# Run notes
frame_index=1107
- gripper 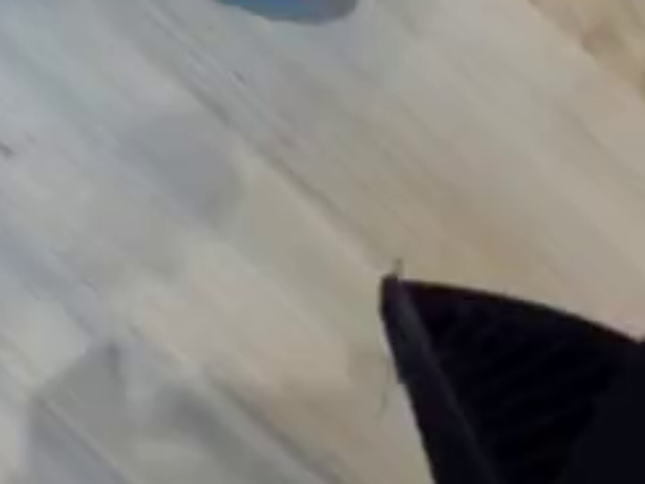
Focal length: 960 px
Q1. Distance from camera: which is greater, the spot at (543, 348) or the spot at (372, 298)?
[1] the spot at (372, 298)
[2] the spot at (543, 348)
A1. [1]

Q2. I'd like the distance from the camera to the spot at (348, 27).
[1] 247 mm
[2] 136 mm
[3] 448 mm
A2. [3]

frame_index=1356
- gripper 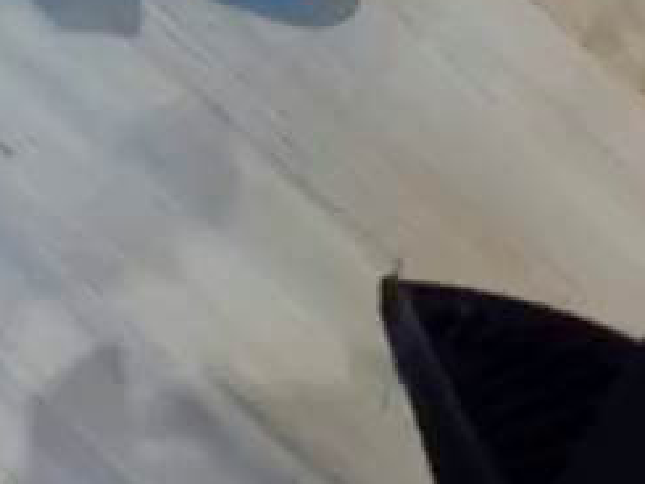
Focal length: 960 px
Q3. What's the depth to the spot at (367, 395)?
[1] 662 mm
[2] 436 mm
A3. [2]

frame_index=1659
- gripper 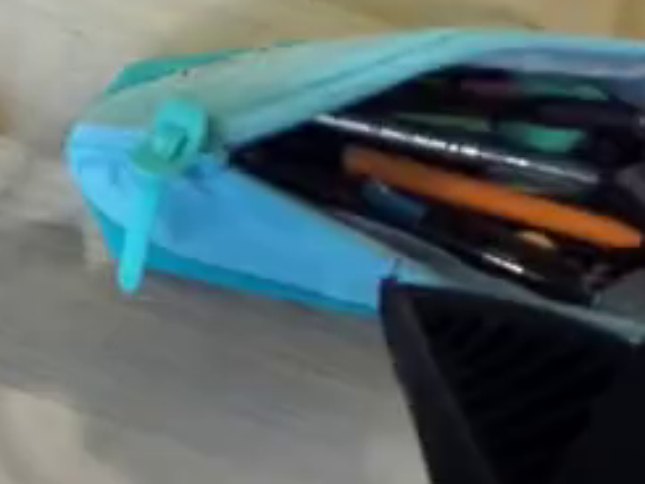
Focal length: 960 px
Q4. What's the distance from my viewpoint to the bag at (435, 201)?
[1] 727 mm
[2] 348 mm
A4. [2]

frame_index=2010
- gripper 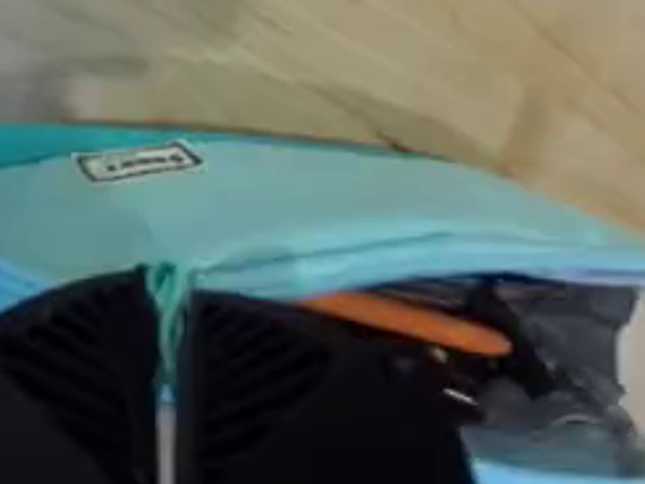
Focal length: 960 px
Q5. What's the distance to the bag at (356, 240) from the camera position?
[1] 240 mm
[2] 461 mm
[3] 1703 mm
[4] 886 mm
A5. [1]

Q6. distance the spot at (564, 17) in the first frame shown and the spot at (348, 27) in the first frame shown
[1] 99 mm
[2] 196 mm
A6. [1]

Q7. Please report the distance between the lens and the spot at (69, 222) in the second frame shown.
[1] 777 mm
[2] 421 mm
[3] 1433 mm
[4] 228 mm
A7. [2]

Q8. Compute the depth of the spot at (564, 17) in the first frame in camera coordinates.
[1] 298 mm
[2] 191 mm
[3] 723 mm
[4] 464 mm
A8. [4]

